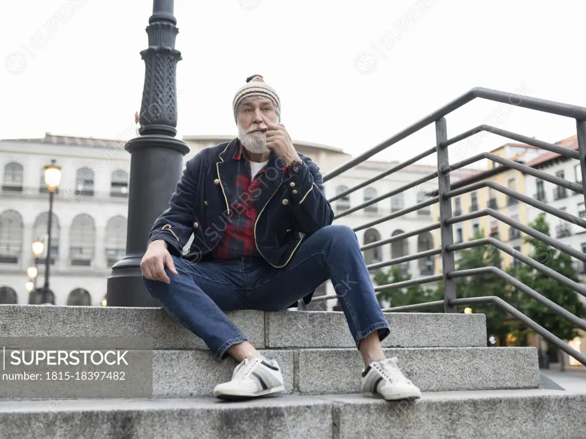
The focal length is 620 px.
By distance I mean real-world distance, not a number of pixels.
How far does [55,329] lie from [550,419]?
2093mm

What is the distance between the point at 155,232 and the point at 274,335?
72 centimetres

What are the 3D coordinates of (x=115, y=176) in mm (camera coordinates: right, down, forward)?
(-13507, -3302, 47639)

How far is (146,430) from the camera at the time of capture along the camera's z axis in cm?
210

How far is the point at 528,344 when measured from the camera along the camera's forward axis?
41.3 metres

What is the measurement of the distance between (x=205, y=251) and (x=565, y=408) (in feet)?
5.64

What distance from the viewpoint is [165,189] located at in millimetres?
4441

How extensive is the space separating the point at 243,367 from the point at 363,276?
2.09 feet

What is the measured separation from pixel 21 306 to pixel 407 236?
2638 millimetres

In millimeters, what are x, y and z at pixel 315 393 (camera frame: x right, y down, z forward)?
(99, 757, 2716)

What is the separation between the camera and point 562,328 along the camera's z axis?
31426 mm

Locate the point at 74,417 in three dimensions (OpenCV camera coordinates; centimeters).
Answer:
(-72, 65, 205)

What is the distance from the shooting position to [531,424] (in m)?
2.57

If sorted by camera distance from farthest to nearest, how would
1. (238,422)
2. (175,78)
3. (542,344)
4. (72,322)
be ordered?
1. (542,344)
2. (175,78)
3. (72,322)
4. (238,422)

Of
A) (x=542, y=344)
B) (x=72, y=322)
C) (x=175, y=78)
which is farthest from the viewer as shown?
(x=542, y=344)

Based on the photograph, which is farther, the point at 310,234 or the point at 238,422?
the point at 310,234

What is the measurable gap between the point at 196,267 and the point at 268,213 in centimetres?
42

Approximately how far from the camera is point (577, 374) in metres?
32.4

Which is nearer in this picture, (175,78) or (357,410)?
(357,410)

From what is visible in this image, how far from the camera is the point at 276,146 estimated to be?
2821 mm

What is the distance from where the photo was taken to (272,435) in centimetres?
221

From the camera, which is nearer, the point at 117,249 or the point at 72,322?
the point at 72,322

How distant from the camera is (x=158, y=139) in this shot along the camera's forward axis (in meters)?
4.47
